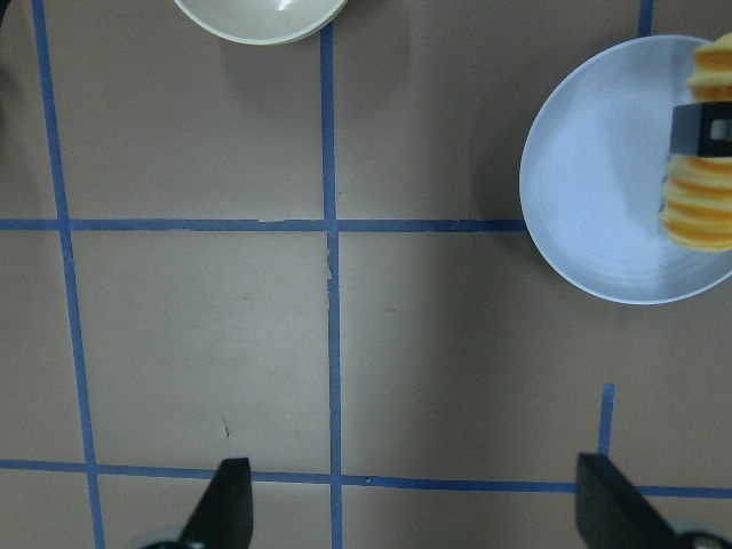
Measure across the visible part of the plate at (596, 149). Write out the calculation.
Real size ≈ 19.4 cm
Edges: (605, 51), (635, 303)
Apparent size = √((635 − 605)² + (303 − 51)²) = 254 px
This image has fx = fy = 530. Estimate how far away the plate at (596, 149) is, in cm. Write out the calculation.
Distance from the camera = focal length × real size / apparent size = 530 × 19.4 / 254 = 40.5 cm
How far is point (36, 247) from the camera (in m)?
0.477
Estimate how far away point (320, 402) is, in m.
0.487
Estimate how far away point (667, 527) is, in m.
0.112
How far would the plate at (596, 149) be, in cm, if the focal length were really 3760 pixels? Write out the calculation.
Distance from the camera = focal length × real size / apparent size = 3760 × 19.4 / 254 = 287.2 cm
